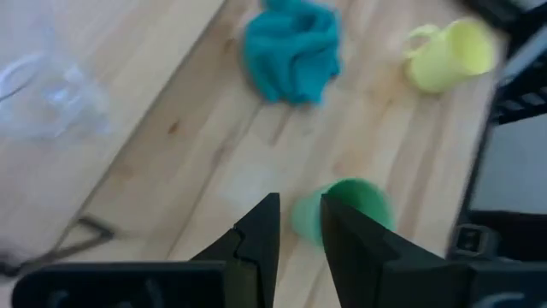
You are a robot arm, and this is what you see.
Is the tool tip left of the yellow mug?
Yes.
how far forward must the claw go to be level with the teal cloth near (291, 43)
[centimeters] Reply in plain English.
That'd be 28.2 centimeters.
I'm aiming for the green cup: left or right from here? Reply in plain English.
I'd say right.
Homework: in the wrist camera image, how far above or below the gripper axis is the teal cloth, in centimeters? Reply in plain English.
Around 7.1 centimeters up, I think.
I want to know how far the green cup is from the camera. [centimeters] Reply in plain English.
I'd estimate 29.8 centimeters.
Does the TCP fall short of the yellow mug after 38 centimeters along its heading?
No.
Figure out if the end effector must move up or down in its own image frame to point at the yellow mug. Reply in plain English.
Shift up, then it points at the yellow mug.
